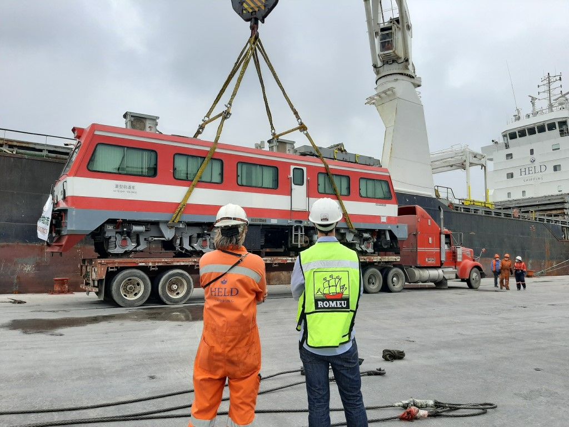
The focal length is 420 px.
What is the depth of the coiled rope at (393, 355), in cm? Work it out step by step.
Edges: (382, 354), (405, 356)
Physical size: about 29.9 cm
Size in pixels = sqrt((405 - 382)^2 + (356 - 354)^2) = 23 px
Distance from the camera = focal length * physical size / size in pixels = 420 * 29.9 / 23 = 546.0 cm
